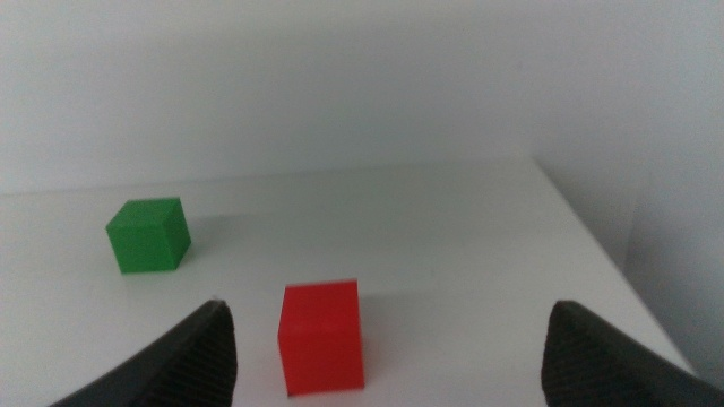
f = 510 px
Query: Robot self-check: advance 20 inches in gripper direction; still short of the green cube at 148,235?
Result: No
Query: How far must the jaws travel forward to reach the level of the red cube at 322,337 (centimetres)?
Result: Approx. 15.8 centimetres
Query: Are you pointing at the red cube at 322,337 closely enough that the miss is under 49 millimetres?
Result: No
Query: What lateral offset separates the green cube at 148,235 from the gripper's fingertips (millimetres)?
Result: Left by 195 millimetres
